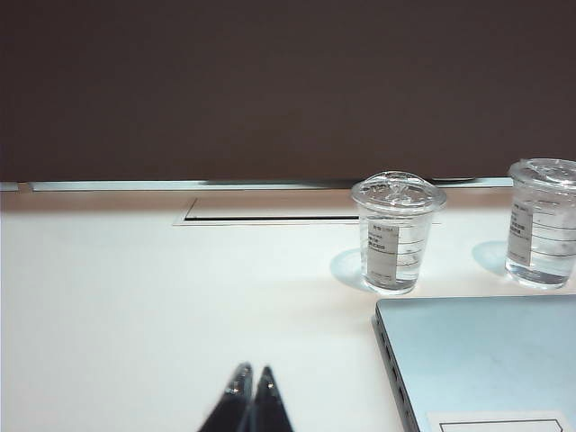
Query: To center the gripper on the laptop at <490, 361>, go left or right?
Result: My answer: right.
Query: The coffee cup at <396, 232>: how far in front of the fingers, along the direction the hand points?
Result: 277 millimeters.
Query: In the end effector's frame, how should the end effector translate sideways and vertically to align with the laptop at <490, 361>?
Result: To center the laptop at <490, 361> on the tool axis, the gripper moves 162 millimeters to the right and 177 millimeters down.
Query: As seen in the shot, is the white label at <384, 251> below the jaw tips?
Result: No.
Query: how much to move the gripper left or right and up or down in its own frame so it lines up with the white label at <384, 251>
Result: Move 96 millimeters to the right and 150 millimeters down.
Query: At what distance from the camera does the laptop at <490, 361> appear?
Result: Depth: 324 millimeters.
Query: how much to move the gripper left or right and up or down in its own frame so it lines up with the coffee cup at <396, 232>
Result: To center the coffee cup at <396, 232> on the tool axis, the gripper moves 105 millimeters to the right and 127 millimeters down.
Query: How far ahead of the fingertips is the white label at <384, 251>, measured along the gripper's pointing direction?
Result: Something like 279 millimeters.
